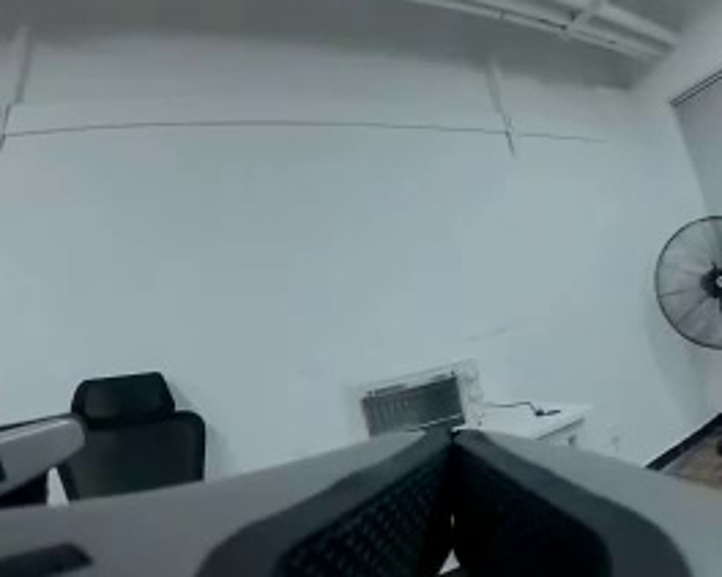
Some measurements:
Question: distance from camera to the standing fan @ (715,280) in meters? Answer in a sentence.
Answer: In camera coordinates, the standing fan @ (715,280) has a depth of 1.76 m.

Question: Is the surface at (129,132) farther from the camera than the surface at (567,258), or is it the other way around? Answer in a sentence.
Answer: Between the surface at (129,132) and the surface at (567,258), the more distant from the lens is the surface at (567,258).

Question: Which is farther away in this picture, the surface at (228,61) or the surface at (542,165)? Answer in a sentence.
Answer: Comparing the surface at (542,165) and the surface at (228,61), the more distant object is the surface at (542,165).

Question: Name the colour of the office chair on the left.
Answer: The office chair is black.

Question: Depth of the surface at (307,36) from the viewer in meters? Answer in a sentence.
Answer: Relative to the camera, the surface at (307,36) sits at a depth of 1.92 m.

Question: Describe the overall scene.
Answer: A gripper is in the foreground of a plain indoor room, facing a large, mostly bare wall. An office chair stands at the left, a boxy appliance with a grille sits low near the middle beside a piece of furniture with a cable on it, and a round fan is at the right edge. Pipes or beams run along the ceiling.

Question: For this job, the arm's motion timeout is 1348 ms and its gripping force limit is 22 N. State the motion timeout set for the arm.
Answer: The arm's motion timeout is 1348 ms.

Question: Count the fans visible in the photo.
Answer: One fan.

